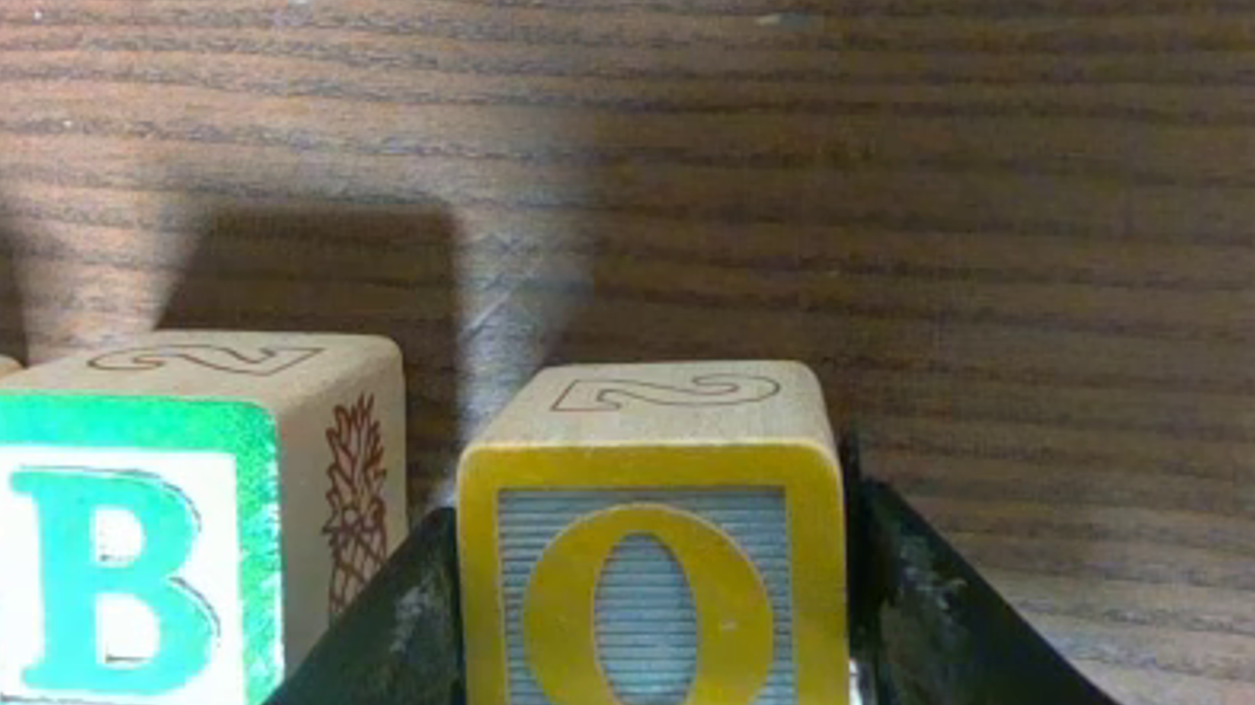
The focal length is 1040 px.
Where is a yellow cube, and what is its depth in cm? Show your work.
Location: (649, 473)
Endpoints: (465, 583), (845, 573)
Size in pixels = sqrt((845 - 465)**2 + (583 - 573)**2) = 380 px
Actual size ~ 2.9 cm
Depth = focal length * actual size / size in pixels = 1040 * 2.9 / 380 = 7.9 cm
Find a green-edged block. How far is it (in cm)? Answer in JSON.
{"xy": [110, 489], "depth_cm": 8.4}
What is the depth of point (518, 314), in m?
0.110
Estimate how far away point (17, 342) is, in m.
0.118
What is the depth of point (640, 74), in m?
0.108
